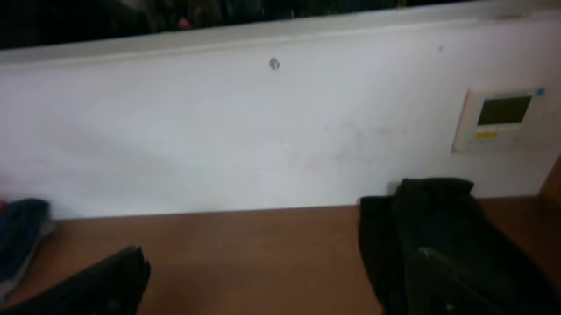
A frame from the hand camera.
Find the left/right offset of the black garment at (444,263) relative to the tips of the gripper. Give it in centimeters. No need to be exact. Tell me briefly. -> About 5 cm right.
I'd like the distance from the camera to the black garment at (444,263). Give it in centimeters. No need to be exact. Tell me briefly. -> Approximately 8 cm.
